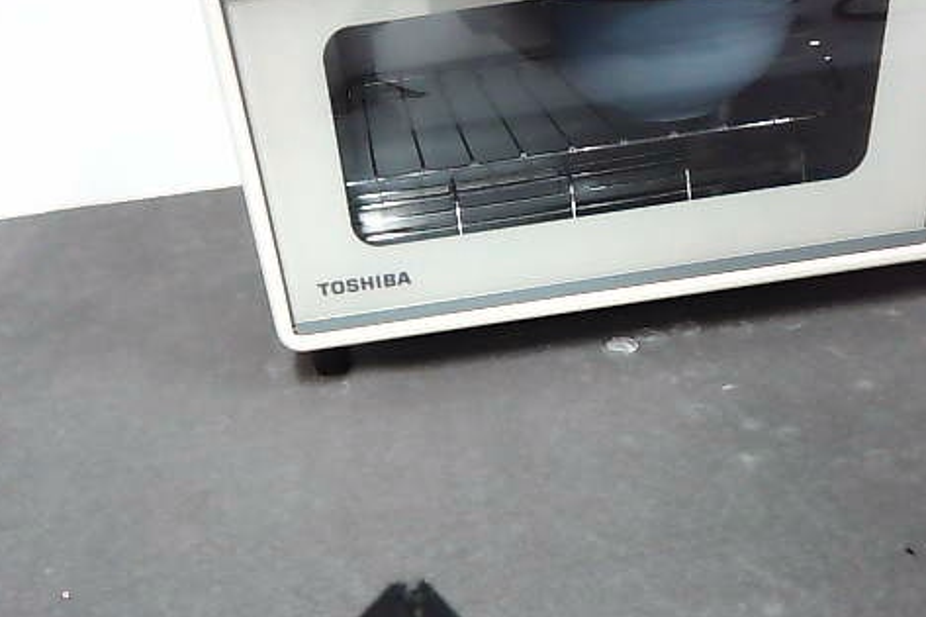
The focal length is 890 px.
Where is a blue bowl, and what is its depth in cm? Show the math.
Location: (648, 57)
Edges: (565, 65), (783, 42)
Size in pixels = √((783 - 565)² + (65 - 42)²) = 219 px
Actual size ≈ 8.6 cm
Distance from the camera = focal length × actual size / size in pixels = 890 × 8.6 / 219 = 34.9 cm
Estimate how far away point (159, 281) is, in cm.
56.0
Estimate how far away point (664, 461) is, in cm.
34.4
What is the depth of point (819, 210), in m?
0.389
